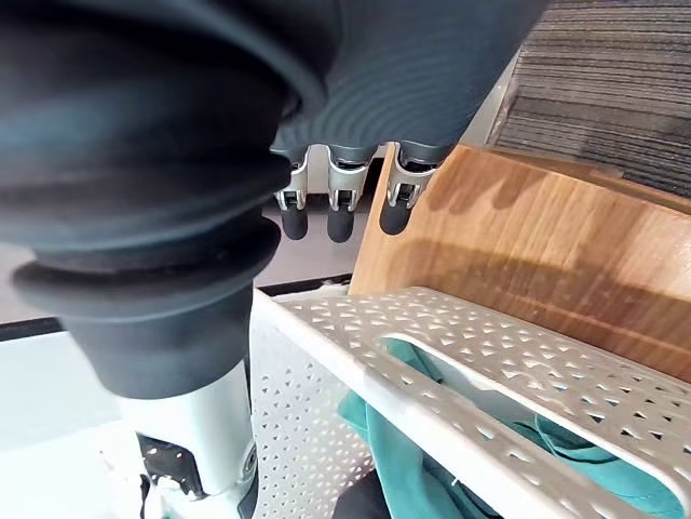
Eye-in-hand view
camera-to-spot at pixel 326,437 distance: 0.295 m
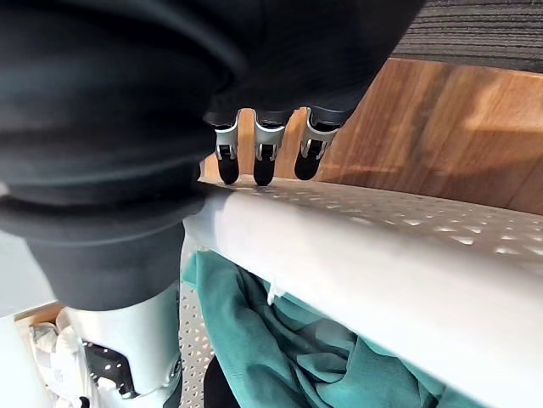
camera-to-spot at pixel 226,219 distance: 0.082 m
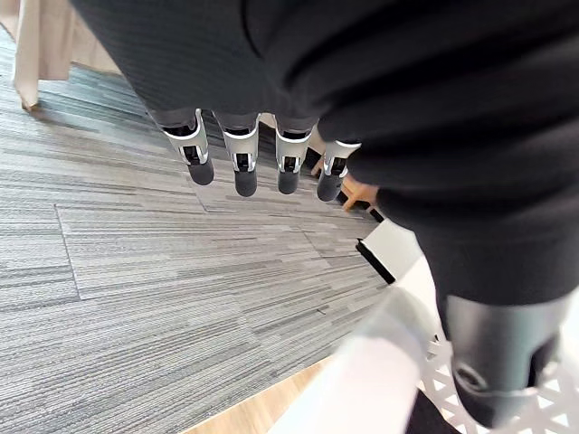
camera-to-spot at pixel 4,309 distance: 0.494 m
